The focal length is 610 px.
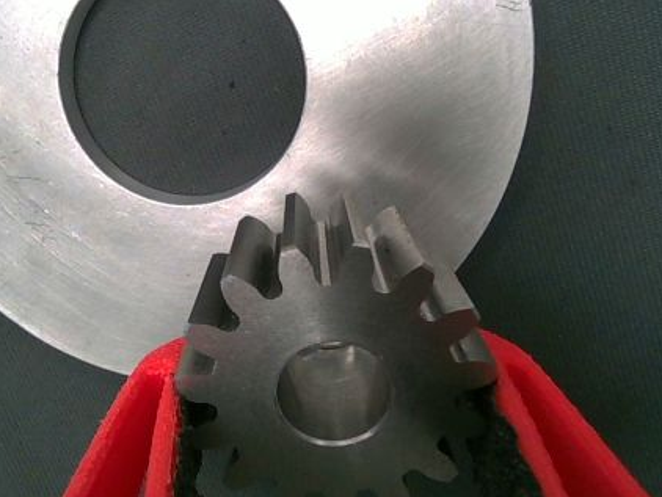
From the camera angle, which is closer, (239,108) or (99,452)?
(99,452)

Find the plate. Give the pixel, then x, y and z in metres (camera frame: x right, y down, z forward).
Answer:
(3, 10), at (-0.064, -0.047, 0.110)

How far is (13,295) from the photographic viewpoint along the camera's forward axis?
130 millimetres

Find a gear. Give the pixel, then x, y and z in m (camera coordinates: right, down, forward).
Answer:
[336, 372], at (0.001, 0.017, 0.087)

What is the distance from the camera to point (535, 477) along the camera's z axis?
7.1cm

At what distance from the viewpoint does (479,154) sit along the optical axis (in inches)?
4.76

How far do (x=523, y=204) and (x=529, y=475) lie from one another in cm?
7.0

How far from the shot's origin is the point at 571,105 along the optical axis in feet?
0.41

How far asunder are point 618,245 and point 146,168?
4.03 inches

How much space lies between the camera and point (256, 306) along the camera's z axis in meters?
0.08

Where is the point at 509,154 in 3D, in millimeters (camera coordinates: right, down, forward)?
(35, -19, 121)

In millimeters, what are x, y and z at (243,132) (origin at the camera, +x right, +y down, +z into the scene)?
(-18, -24, 125)

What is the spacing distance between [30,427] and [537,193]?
0.13 metres

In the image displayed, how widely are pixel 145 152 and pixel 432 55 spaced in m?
0.06

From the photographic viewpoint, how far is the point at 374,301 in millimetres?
77

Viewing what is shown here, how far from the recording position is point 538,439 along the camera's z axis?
76 millimetres

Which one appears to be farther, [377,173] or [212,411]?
[377,173]

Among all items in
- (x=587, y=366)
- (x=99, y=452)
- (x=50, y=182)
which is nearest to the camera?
(x=99, y=452)

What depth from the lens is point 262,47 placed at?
119 millimetres
